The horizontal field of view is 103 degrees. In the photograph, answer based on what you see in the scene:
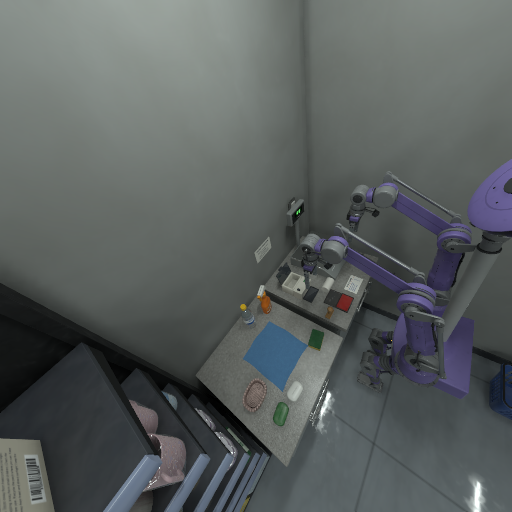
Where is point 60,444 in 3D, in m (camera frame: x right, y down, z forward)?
(-0.372, 0.359, 0.382)

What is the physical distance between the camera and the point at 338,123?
110.6 cm

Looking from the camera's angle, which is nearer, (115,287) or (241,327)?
(115,287)

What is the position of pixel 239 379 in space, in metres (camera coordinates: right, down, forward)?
(-0.086, 0.642, 1.042)

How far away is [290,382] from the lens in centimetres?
98.6

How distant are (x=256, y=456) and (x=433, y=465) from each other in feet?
3.952

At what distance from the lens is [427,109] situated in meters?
0.875

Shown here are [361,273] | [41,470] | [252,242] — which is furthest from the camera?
[361,273]

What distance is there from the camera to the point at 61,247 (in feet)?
1.631

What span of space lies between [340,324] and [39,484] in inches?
45.38

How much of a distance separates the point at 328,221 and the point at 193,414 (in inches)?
57.41

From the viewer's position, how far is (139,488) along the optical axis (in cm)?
33.1

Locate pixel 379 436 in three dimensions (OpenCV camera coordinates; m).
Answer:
(0.863, 1.262, 1.400)

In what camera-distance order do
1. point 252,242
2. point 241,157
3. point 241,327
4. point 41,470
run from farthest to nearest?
point 241,327, point 252,242, point 241,157, point 41,470

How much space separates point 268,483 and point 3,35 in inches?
88.01

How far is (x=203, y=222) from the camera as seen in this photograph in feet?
2.701

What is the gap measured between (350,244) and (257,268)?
0.844 m

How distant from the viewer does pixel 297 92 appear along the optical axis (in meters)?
1.045

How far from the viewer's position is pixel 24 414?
43.5 centimetres

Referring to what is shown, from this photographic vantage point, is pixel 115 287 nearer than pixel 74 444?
No

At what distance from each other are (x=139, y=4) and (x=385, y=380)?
7.722ft

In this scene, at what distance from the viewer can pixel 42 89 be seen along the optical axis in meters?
0.400
